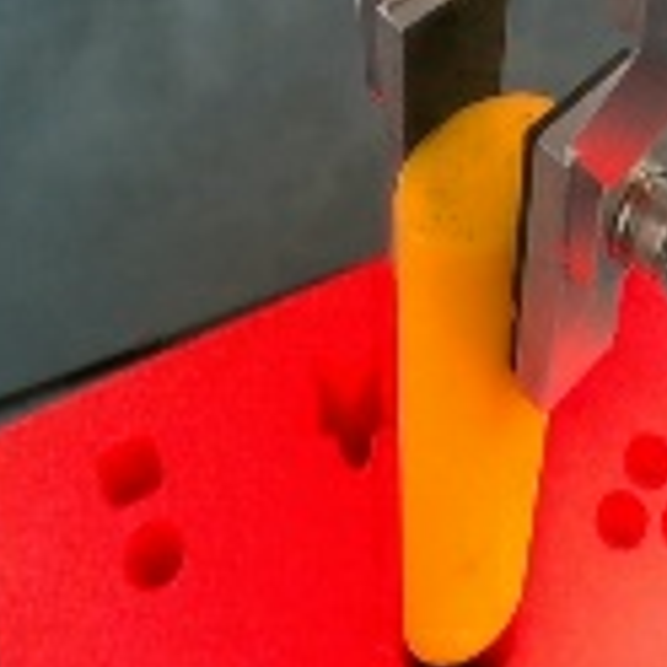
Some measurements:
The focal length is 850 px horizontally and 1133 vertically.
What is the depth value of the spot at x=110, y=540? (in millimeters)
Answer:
252mm
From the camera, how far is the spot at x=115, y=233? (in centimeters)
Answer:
35.2cm
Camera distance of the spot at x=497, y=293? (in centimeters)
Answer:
13.0cm
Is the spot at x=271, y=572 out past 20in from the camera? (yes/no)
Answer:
No
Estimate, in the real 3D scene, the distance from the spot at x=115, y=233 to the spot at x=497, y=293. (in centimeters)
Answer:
24.9cm
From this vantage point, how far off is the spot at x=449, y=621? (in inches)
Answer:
7.2in
